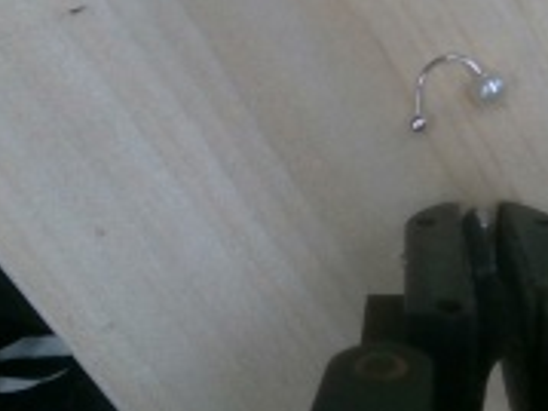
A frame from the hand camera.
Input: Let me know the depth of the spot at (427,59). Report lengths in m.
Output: Around 0.10 meters
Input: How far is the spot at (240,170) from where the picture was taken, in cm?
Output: Around 11 centimeters
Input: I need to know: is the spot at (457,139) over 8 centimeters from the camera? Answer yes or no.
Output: Yes
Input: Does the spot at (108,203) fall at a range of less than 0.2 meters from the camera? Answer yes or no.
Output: Yes
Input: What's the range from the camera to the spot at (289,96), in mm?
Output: Around 106 millimeters
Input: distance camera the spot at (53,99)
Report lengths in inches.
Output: Around 5 inches
